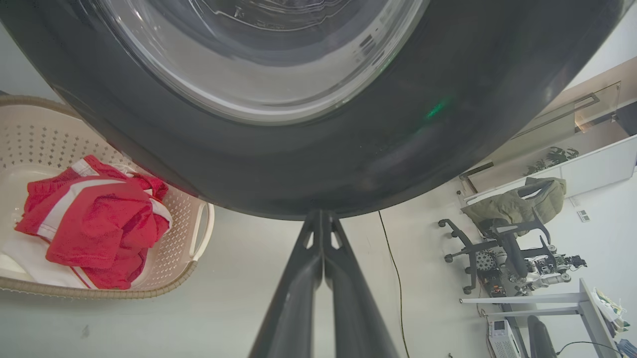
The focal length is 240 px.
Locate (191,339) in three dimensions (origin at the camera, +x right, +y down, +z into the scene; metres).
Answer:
(-0.246, 0.288, 0.458)

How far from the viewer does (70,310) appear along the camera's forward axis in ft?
1.087

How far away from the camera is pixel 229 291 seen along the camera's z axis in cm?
55.9

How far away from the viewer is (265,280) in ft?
2.159

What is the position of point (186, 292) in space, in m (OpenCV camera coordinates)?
(-0.265, 0.204, 0.480)

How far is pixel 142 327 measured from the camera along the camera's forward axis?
398 millimetres

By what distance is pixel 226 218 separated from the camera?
2.026 ft

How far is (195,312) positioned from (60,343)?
206mm

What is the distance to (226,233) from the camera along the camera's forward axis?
60.0 cm

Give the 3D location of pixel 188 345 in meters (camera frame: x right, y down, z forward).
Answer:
(-0.247, 0.295, 0.450)

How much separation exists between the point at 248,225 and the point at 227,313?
0.221 metres

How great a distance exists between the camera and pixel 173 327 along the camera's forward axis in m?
0.439

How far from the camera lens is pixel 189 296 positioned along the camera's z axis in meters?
0.483

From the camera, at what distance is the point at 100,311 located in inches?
14.20
